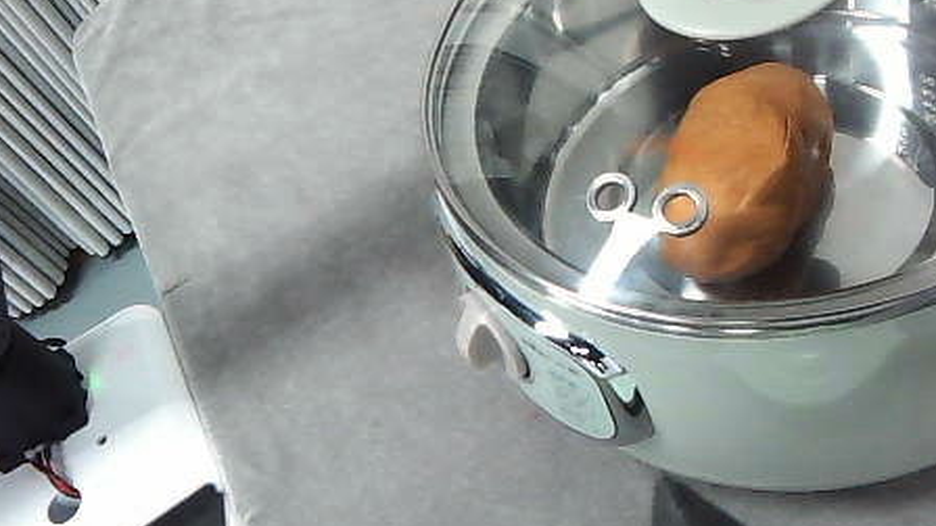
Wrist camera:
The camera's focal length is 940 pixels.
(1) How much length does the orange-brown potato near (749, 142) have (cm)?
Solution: 8.6 cm.
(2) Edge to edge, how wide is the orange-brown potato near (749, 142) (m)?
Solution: 0.059 m.
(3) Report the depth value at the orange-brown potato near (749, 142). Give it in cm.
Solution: 34.0 cm.
